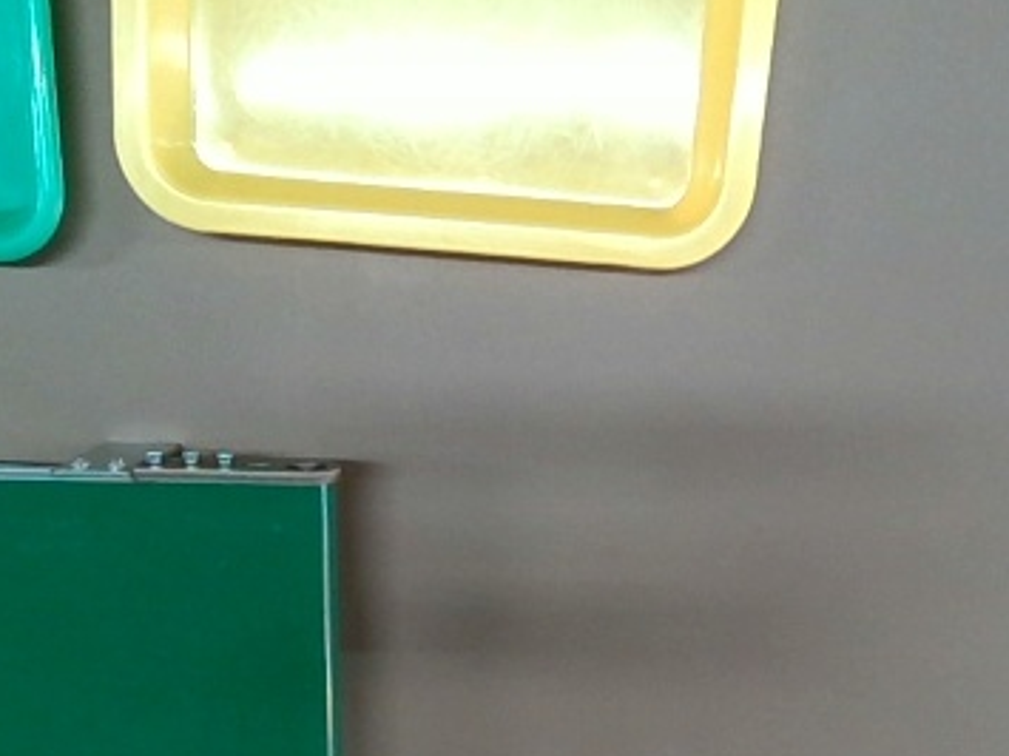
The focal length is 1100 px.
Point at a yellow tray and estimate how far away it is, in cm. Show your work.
Pixel: (456, 46)
Edge pixels: (115, 54), (768, 54)
Span in the image = 768 - 115 = 653 px
Physical span: about 26.4 cm
Distance = focal length * physical span / span in the image = 1100 * 26.4 / 653 = 44.5 cm
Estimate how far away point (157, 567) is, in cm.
45.6
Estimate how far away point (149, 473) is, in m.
0.445
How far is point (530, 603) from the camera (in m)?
0.530
